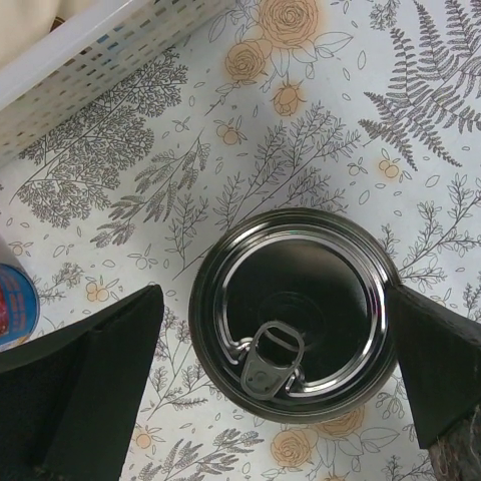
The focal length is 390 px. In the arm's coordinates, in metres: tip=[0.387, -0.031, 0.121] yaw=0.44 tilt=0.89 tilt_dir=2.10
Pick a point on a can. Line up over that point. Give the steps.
Can: pixel (290, 328)
Going straight down, the gripper lands at: (277, 292)
Offset right in the picture: about 0.005 m
Offset up in the picture: about -0.015 m
Picture right, in the arm's axes = (cos(yaw), sin(yaw)) = (cos(0.44), sin(0.44)) = (0.905, 0.426)
Picture up, in the arm's axes = (-sin(yaw), cos(yaw)) = (-0.426, 0.905)
Move = offset right * picture right + offset up * picture up = 0.005 * (0.905, 0.426) + (-0.015) * (-0.426, 0.905) = (0.011, -0.011) m
Target = tip + move = (0.387, -0.031) + (0.011, -0.011) = (0.398, -0.042) m
Length of the move = sqrt(0.011^2 + (-0.011)^2) = 0.016 m
Already lined up (within 0.02 m)? 0.016 < 0.02, so yes
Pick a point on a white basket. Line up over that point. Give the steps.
White basket: pixel (25, 117)
Going straight down, the gripper lands at: (277, 292)
Offset right in the picture: about -0.152 m
Offset up in the picture: about 0.093 m
Picture right, in the arm's axes = (cos(yaw), sin(yaw)) = (cos(0.44), sin(0.44)) = (0.905, 0.426)
Picture up, in the arm's axes = (-sin(yaw), cos(yaw)) = (-0.426, 0.905)
Move = offset right * picture right + offset up * picture up = -0.152 * (0.905, 0.426) + 0.093 * (-0.426, 0.905) = (-0.177, 0.019) m
Target = tip + move = (0.387, -0.031) + (-0.177, 0.019) = (0.210, -0.012) m
Length of the move = sqrt((-0.177)^2 + 0.019^2) = 0.178 m
Already lined up (within 0.02 m)? 0.178 >= 0.02, so no
